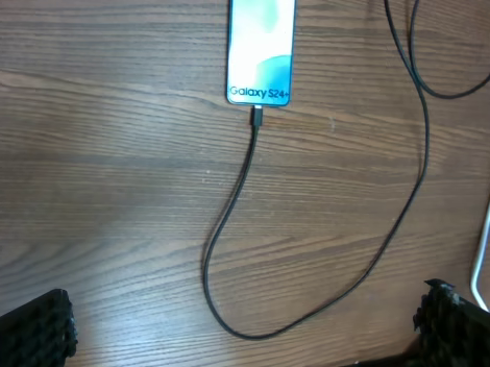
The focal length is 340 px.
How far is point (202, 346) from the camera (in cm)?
42.0
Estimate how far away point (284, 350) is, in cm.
46.3
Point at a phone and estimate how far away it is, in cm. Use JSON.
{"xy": [262, 17], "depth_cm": 36.2}
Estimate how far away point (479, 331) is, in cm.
7.3
